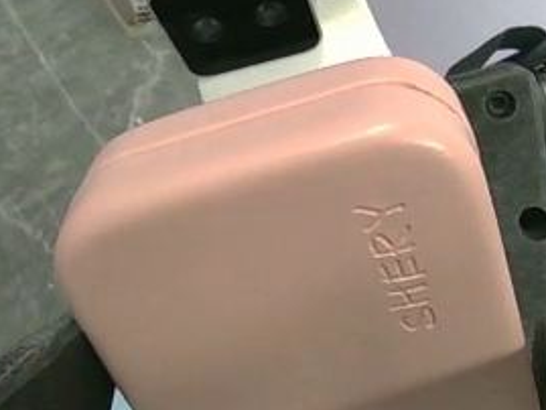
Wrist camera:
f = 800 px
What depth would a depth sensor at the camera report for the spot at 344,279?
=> 12.3 cm
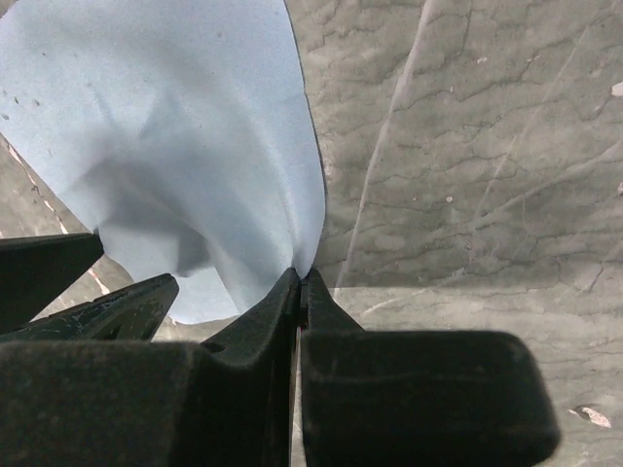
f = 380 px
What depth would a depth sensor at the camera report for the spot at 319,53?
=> 10.1 cm
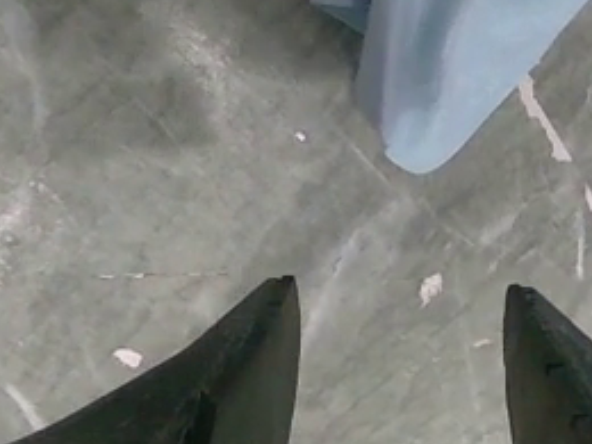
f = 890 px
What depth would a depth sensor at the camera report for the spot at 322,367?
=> 21.6 cm
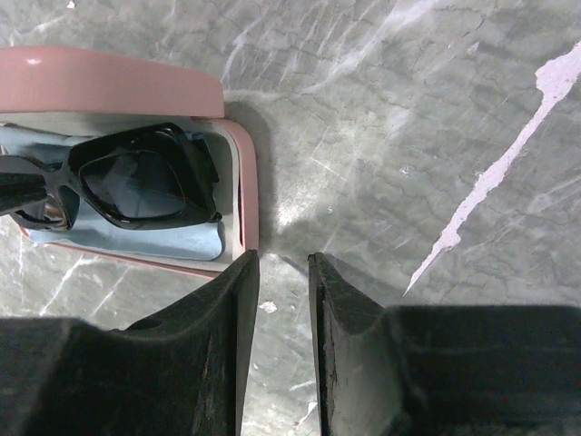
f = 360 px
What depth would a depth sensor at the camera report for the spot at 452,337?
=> 3.2 cm
